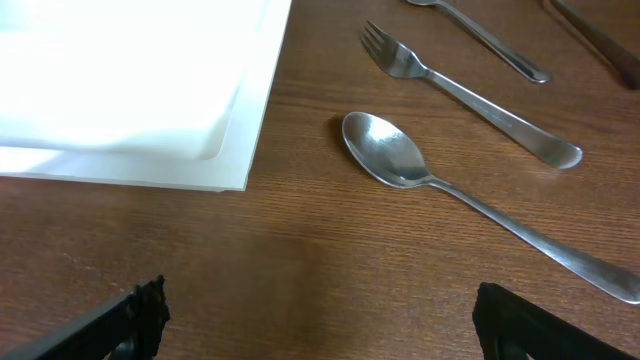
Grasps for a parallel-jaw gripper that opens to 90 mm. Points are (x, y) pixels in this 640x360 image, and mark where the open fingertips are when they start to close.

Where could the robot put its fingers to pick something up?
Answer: [[359, 187], [400, 126]]

